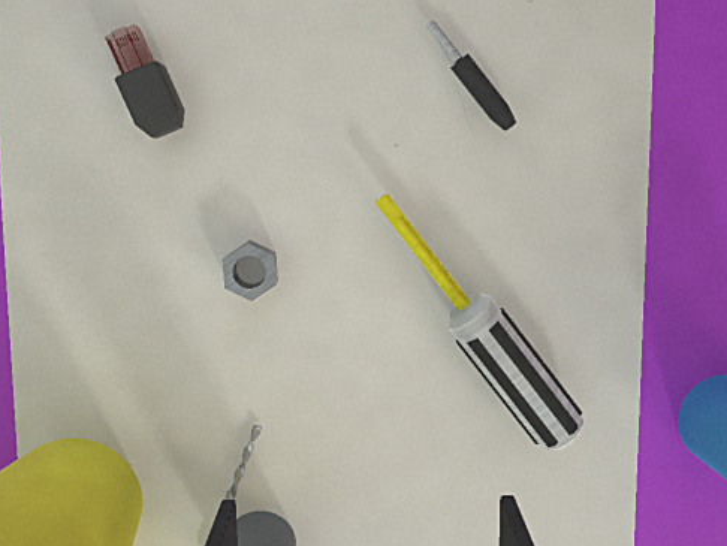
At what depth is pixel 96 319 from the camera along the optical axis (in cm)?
25.6

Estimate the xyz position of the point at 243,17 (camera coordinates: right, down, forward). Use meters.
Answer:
(-0.045, -0.096, 0.241)

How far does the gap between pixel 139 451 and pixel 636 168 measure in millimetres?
227

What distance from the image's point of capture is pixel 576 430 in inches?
9.94

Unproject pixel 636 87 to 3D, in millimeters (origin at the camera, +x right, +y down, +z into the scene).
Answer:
(107, -73, 254)

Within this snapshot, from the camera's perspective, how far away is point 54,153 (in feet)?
0.805

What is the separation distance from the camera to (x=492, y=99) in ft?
0.797

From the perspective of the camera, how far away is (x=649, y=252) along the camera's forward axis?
265 millimetres

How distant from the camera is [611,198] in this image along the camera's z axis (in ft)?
0.854

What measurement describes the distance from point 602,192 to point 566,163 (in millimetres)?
19

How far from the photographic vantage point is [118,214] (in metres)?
0.250

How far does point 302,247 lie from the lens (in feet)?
0.841
